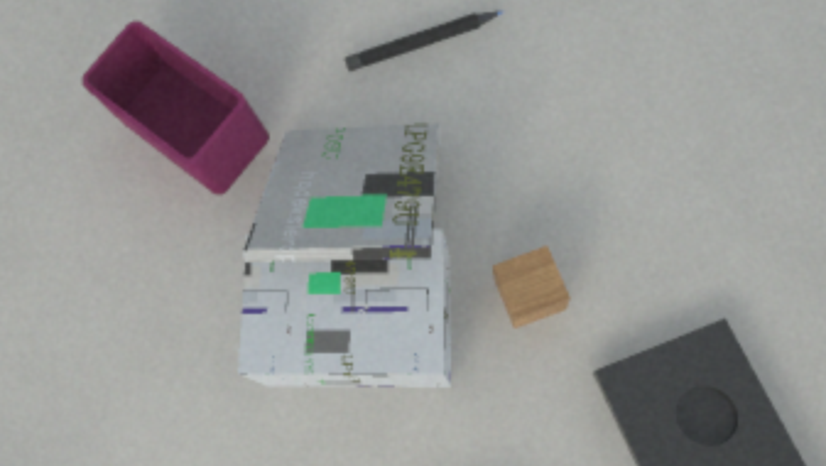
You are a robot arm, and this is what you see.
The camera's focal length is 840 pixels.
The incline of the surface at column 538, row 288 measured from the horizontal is 0°.
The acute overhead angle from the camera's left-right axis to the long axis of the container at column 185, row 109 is 38°.
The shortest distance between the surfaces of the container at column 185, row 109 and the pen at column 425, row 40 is 6.0cm.
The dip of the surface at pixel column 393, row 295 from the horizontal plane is 0°.
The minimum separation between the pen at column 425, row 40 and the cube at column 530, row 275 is 14.5cm.
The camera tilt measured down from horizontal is 72°.
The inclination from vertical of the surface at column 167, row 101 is 90°.
